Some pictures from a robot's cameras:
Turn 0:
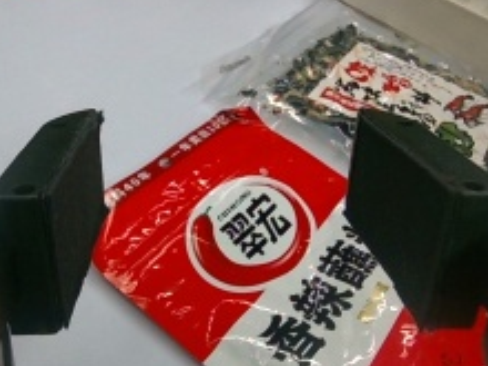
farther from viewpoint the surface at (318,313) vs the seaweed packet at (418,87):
the seaweed packet at (418,87)
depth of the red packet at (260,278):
251 mm
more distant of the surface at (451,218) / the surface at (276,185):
the surface at (276,185)
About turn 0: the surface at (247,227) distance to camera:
273 mm
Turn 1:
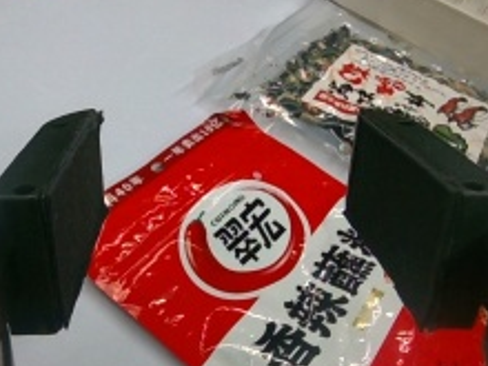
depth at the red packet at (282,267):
260 mm
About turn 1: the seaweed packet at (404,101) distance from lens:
361 mm
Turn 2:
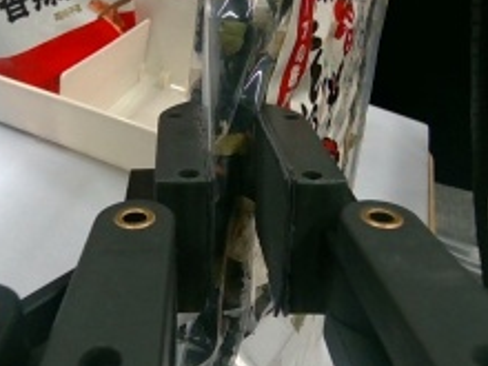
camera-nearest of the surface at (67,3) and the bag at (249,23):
the bag at (249,23)
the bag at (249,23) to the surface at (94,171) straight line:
246 mm
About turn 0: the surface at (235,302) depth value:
238 mm
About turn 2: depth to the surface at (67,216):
289 mm
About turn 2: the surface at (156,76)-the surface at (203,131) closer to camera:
the surface at (203,131)
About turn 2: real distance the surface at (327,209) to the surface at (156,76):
366 mm
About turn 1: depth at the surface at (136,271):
237 mm
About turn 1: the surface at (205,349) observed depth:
220 mm
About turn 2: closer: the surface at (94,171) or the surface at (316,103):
the surface at (316,103)
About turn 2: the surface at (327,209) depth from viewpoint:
82 mm
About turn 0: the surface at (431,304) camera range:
86 mm
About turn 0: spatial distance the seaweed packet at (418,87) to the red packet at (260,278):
212 mm
